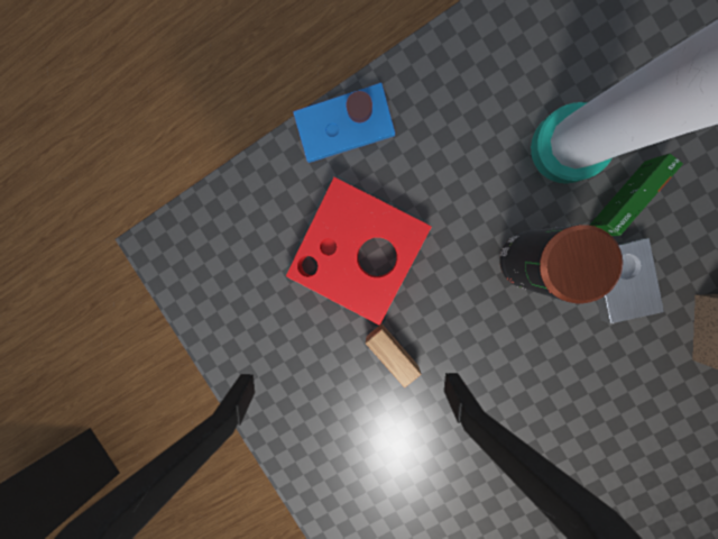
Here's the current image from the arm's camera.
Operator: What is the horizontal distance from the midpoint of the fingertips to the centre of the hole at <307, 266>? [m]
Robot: 0.087 metres.
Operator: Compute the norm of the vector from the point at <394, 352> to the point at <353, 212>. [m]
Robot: 0.181 metres.
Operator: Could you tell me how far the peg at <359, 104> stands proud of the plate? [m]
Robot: 0.014 metres.
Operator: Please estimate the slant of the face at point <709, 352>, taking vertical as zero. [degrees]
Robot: 0 degrees.
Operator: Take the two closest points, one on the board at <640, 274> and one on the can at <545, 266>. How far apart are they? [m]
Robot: 0.034 metres.
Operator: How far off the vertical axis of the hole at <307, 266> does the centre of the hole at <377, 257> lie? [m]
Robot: 0.089 metres.
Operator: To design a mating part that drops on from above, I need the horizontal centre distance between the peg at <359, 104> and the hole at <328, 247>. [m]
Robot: 0.176 metres.
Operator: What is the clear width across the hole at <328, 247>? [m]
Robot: 0.022 metres.
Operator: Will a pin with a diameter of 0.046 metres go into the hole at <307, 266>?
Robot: No.
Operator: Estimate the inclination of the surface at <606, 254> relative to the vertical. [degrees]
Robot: 90 degrees.
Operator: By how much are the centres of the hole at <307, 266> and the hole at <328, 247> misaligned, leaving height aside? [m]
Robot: 0.036 metres.
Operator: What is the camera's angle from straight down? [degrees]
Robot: 6 degrees.
